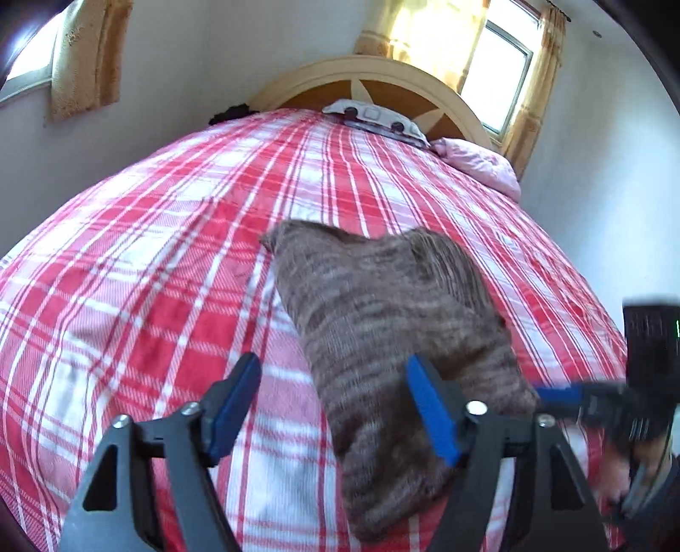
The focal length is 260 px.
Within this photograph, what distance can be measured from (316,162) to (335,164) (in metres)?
0.05

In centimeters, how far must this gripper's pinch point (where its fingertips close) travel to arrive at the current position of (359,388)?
2.2

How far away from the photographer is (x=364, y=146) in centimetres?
82.8

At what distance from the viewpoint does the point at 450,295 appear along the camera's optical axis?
0.696 ft

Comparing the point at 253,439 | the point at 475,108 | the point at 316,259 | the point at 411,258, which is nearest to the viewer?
the point at 253,439

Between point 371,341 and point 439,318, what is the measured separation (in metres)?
0.07

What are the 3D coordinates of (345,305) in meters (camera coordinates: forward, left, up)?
(0.157, -0.008, -0.010)

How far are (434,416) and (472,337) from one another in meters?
0.12

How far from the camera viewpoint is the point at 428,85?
123.5 centimetres

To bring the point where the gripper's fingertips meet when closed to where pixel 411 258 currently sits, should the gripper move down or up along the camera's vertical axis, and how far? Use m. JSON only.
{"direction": "up", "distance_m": 0.063}

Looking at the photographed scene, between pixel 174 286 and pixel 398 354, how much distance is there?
179 mm

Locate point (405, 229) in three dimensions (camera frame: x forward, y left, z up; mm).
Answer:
(376, -110, 90)

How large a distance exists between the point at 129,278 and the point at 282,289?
0.458 ft

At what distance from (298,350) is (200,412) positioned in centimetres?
11.5

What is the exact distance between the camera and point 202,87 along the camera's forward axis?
1.31 metres

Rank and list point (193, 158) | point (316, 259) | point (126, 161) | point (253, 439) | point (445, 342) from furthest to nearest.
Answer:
point (126, 161), point (193, 158), point (316, 259), point (445, 342), point (253, 439)

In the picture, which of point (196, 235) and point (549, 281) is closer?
point (196, 235)

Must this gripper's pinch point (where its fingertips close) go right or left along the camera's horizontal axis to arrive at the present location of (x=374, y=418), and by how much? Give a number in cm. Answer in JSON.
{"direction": "right", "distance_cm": 2.1}

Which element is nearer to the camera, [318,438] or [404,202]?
[318,438]

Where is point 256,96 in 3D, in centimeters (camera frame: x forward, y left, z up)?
(137.5, 52.1, 132.7)

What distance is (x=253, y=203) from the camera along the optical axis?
0.32m

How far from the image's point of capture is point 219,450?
0.06m

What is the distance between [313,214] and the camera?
343 mm

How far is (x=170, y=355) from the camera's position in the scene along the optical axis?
148 mm

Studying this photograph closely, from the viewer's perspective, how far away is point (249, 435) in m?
0.13

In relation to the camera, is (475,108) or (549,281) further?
(475,108)

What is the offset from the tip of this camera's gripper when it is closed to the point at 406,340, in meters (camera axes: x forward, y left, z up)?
(0.014, -0.043, 0.005)
